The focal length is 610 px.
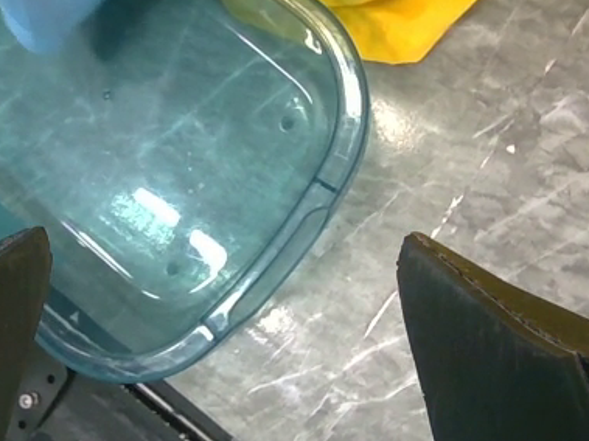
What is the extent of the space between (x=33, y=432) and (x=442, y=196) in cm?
32.5

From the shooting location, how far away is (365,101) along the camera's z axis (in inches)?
12.50

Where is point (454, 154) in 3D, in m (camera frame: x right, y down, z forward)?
(0.100, -0.042, 0.391)

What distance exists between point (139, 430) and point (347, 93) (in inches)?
10.69

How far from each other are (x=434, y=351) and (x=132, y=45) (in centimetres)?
36.7

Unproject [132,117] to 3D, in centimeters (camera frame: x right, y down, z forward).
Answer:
(-11.6, -7.4, 42.7)

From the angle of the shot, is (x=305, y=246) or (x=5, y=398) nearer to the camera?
(x=5, y=398)

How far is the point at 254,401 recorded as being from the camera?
41.2 cm

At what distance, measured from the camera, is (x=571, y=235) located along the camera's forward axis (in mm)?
380

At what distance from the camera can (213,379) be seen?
41.7 centimetres

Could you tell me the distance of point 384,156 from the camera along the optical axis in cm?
39.8

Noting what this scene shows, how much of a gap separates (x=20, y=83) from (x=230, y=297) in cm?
25.3

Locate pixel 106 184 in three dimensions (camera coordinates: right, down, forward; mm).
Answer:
(-136, -26, 430)

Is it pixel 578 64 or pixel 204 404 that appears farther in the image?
pixel 204 404

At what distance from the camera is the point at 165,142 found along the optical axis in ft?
1.39

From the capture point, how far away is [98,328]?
42.2cm

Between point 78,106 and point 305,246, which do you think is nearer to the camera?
point 305,246

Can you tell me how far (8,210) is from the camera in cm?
43.3

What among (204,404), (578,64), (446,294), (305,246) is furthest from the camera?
(204,404)

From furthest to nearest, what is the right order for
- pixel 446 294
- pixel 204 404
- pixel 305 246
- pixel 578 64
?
pixel 204 404
pixel 578 64
pixel 305 246
pixel 446 294

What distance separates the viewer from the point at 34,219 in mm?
437

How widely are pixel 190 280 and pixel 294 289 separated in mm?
72
